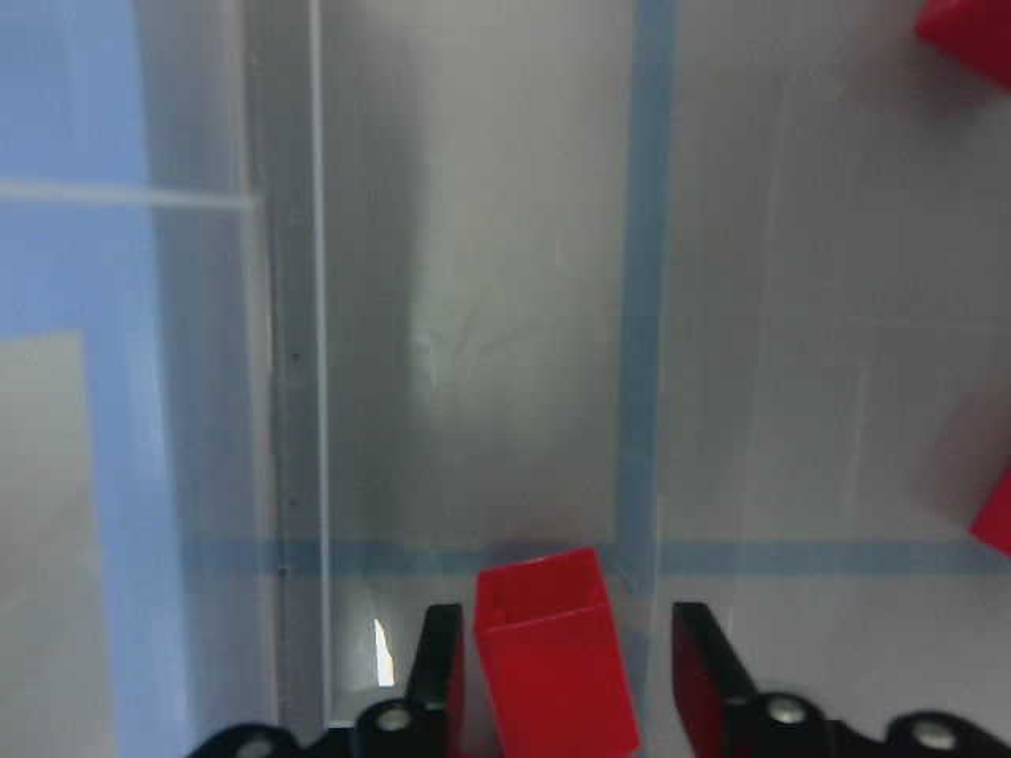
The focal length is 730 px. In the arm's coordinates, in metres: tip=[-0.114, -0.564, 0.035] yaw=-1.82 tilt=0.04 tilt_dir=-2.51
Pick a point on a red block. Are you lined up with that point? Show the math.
Red block: pixel (553, 654)
Going straight down, the gripper lands at: (565, 638)
Gap right in the image ≈ -0.002 m
Gap up in the image ≈ -0.004 m
Image right, in the arm's axes = (cos(yaw), sin(yaw)) = (cos(-1.82), sin(-1.82)) = (-0.247, -0.969)
Image up, in the arm's axes = (-sin(yaw), cos(yaw)) = (0.969, -0.247)
Move = gap right · image right + gap up · image up = -0.002 · (-0.247, -0.969) + (-0.004) · (0.969, -0.247) = (-0.003, 0.003) m
New position = tip + move = (-0.114, -0.564) + (-0.003, 0.003) = (-0.117, -0.561) m
Length of the move = √((-0.003)² + 0.003²) = 0.004 m
Lined up (within 0.02 m)? 0.004 < 0.02, so yes
